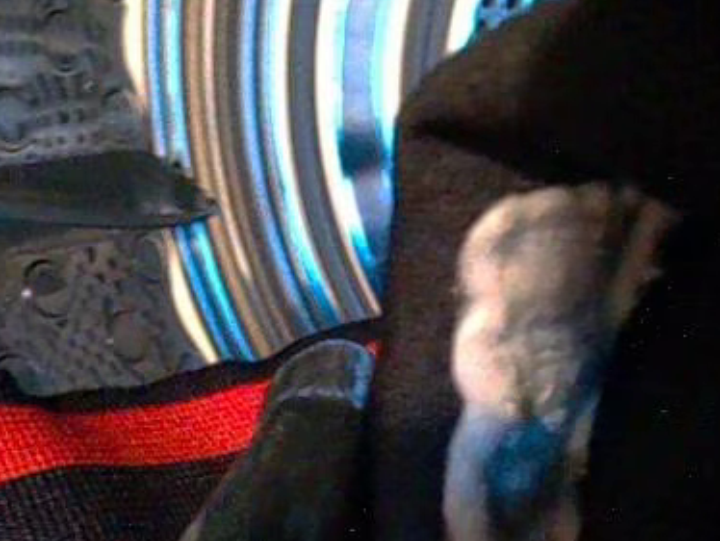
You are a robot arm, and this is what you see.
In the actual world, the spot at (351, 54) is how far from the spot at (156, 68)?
10.1 cm

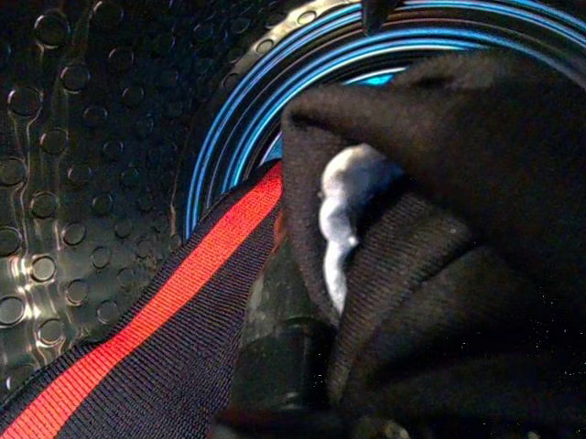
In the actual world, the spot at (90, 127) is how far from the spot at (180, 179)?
15.3 cm

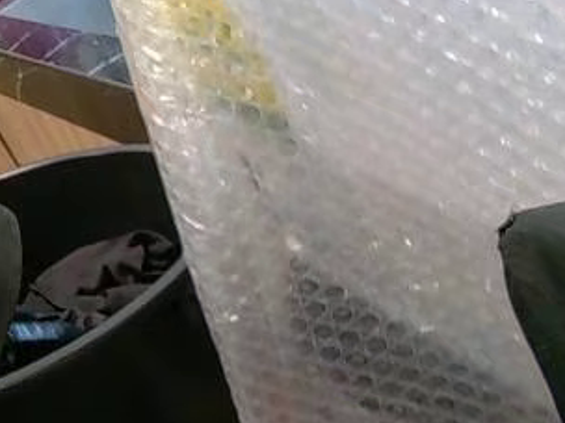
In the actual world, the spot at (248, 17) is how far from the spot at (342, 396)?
15.6 cm

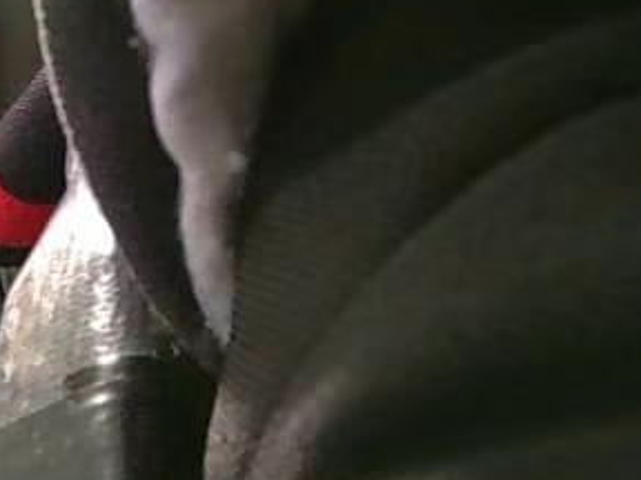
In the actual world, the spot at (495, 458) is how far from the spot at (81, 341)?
3.2 cm

